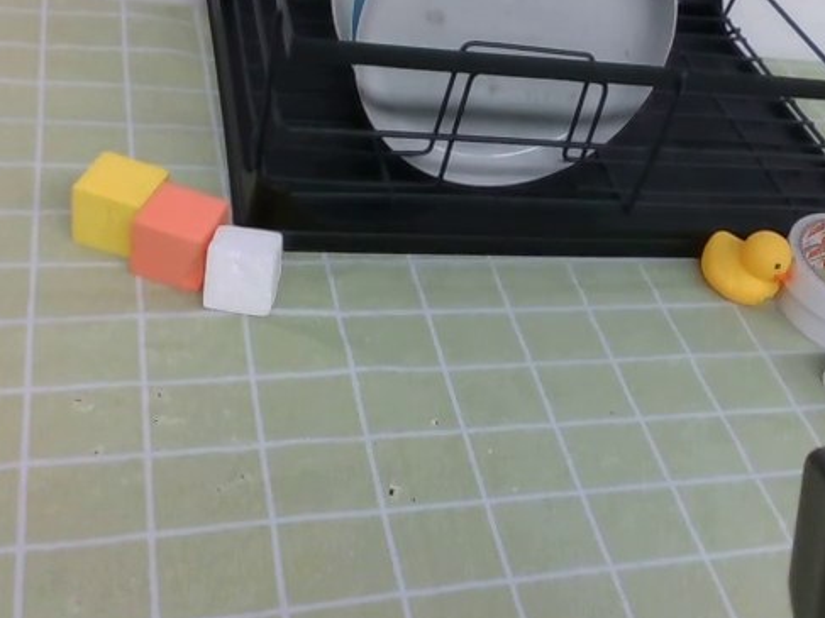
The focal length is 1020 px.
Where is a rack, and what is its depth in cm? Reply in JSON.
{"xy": [727, 149], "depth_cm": 73.8}
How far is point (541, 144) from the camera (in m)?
0.558
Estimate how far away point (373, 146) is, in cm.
59.6
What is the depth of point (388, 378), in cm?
50.5
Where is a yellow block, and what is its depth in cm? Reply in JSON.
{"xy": [117, 183], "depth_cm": 51.2}
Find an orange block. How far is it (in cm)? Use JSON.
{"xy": [173, 229], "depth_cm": 49.7}
